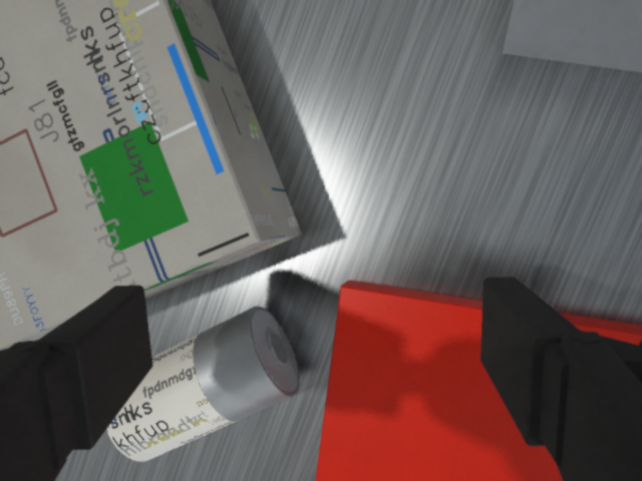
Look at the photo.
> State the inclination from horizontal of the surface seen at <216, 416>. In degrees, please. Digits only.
40
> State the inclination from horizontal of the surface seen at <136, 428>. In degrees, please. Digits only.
9
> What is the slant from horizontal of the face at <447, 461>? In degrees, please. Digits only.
0
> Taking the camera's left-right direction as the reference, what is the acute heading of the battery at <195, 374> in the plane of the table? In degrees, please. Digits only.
27
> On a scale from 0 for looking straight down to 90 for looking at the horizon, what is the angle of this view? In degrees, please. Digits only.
13
